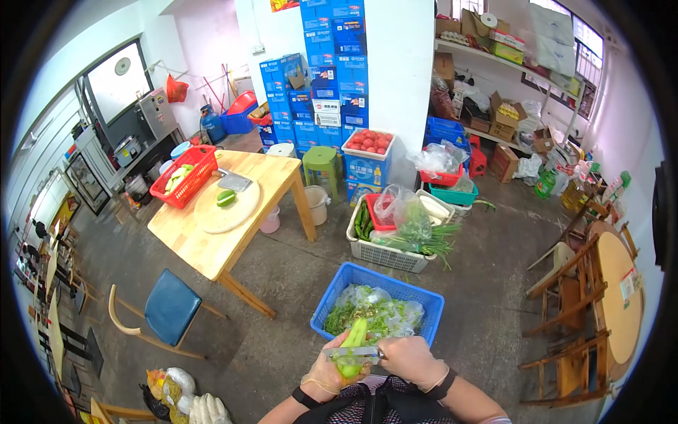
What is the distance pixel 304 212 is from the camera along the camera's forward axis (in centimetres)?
129.6

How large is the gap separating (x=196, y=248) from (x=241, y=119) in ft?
6.329

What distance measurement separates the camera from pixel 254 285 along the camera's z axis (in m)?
1.301

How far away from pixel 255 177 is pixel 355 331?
2.801 feet

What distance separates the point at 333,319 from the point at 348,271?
11.06 inches

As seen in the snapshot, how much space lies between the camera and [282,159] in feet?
3.575

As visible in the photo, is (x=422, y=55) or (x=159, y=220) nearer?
(x=159, y=220)

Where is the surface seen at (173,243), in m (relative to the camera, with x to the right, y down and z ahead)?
(-0.693, 0.114, 0.712)

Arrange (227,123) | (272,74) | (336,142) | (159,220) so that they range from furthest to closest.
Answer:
(227,123) > (336,142) > (272,74) > (159,220)

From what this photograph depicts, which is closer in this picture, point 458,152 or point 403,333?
point 403,333

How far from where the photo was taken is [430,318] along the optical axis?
103.1 centimetres

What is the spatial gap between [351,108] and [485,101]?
172.2cm

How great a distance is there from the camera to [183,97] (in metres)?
1.397

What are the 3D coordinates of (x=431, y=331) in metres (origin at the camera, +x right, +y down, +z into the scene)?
(0.467, 0.585, 0.925)

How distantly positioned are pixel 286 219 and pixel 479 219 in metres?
1.654

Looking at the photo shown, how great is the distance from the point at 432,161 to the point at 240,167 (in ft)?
3.761

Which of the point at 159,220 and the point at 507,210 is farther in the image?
the point at 507,210

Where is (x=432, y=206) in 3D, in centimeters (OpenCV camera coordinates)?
(60.6, -6.5, 132.0)

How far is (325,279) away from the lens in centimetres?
137.0

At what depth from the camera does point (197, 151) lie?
0.981 meters

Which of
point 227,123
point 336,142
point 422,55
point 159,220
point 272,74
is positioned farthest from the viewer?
point 227,123

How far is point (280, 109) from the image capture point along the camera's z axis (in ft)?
4.706

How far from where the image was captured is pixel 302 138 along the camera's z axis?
5.372 ft
